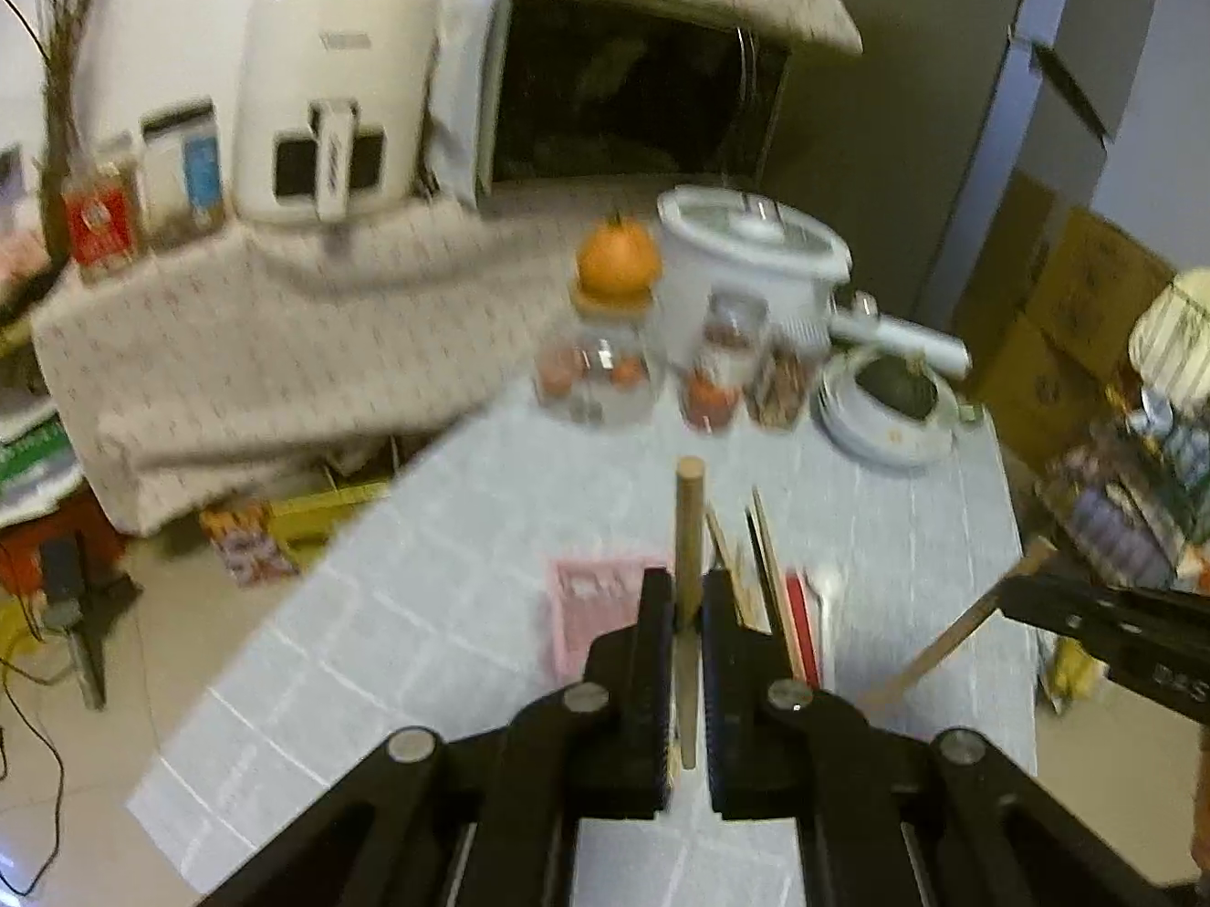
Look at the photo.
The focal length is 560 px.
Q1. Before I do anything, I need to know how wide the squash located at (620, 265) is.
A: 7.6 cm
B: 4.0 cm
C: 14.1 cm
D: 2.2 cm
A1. A

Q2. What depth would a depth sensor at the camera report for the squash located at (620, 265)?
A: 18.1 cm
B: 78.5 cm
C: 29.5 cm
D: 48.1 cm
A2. D

